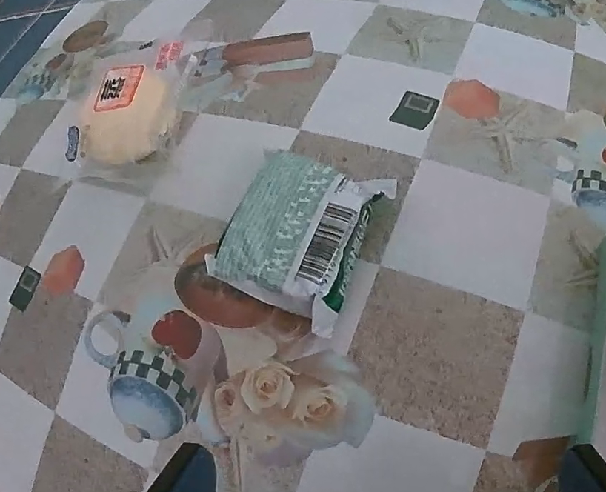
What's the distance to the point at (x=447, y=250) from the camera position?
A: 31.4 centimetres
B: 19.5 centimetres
B
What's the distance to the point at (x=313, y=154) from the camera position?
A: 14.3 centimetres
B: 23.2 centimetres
B
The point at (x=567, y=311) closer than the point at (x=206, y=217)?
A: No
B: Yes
B
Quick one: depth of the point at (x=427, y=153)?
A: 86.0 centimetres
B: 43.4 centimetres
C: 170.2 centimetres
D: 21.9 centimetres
D
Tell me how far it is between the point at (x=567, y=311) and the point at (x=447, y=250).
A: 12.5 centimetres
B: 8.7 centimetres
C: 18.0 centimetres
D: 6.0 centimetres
D
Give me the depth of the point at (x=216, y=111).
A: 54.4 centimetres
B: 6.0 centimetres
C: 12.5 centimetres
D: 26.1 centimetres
D
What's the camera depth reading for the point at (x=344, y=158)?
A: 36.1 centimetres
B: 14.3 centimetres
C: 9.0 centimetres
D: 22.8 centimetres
D
